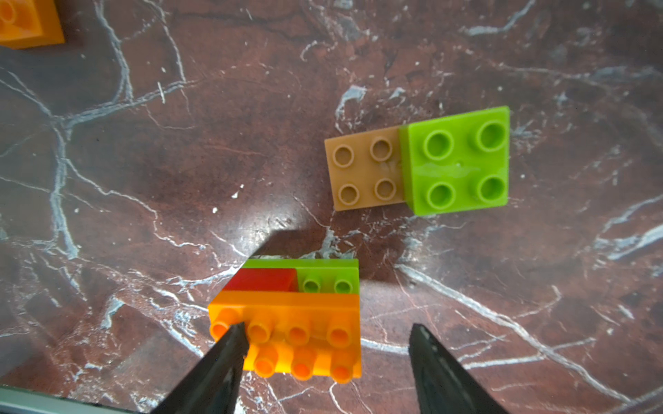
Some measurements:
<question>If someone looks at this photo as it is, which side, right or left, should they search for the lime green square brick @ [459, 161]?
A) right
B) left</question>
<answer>A</answer>
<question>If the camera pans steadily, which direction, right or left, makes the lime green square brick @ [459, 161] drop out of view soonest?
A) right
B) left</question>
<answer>B</answer>
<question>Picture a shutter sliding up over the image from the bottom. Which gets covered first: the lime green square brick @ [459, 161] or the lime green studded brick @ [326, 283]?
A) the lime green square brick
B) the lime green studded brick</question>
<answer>B</answer>
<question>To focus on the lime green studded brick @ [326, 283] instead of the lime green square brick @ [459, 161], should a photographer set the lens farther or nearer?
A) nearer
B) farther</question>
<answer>B</answer>
